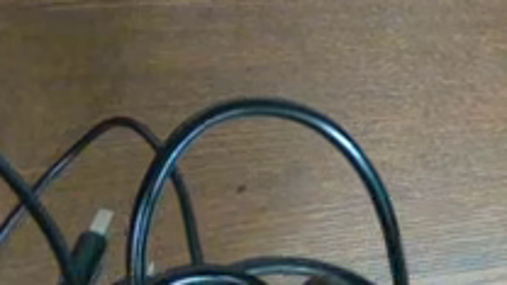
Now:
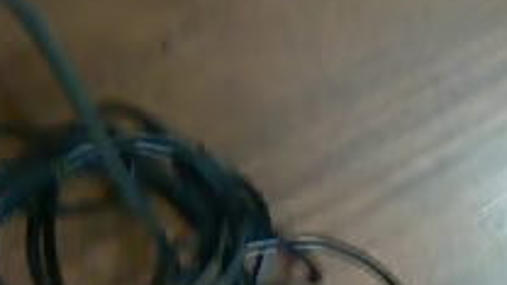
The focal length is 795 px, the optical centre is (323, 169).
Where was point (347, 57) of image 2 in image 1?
[368, 249]
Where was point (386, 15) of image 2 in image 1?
[406, 228]
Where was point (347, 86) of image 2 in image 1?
[360, 271]
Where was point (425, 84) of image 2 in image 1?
out of view
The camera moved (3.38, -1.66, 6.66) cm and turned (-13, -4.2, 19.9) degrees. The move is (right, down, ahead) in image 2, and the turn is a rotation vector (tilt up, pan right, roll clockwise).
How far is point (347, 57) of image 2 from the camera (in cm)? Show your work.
Match in image 1: (368, 249)
Lens distortion: small
With the camera's turn undone = (368, 249) rotated by (13, 4.2, -19.9) degrees = (420, 41)
Disparity in x = 420 - 347 = 73 px
Pixels from centre = 420 - 323 = 97 px
Depth = (focal length * move right - pixels from centre * move ahead) / disparity = (795 * 3.38 - 97 * 6.66) / 73 = (2687.1 - 646.02) / 73 = 2041.08 / 73 = 28.0 cm
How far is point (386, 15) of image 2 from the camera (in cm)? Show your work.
Match in image 1: (406, 228)
Lens distortion: small
With the camera's turn undone = (406, 228) rotated by (13, 4.2, -19.9) degrees = (450, 7)
Disparity in x = 450 - 386 = 64 px
Pixels from centre = 450 - 323 = 127 px
Depth = (focal length * move right - pixels from centre * move ahead) / disparity = (795 * 3.38 - 127 * 6.66) / 64 = (2687.1 - 845.82) / 64 = 1841.28 / 64 = 28.8 cm
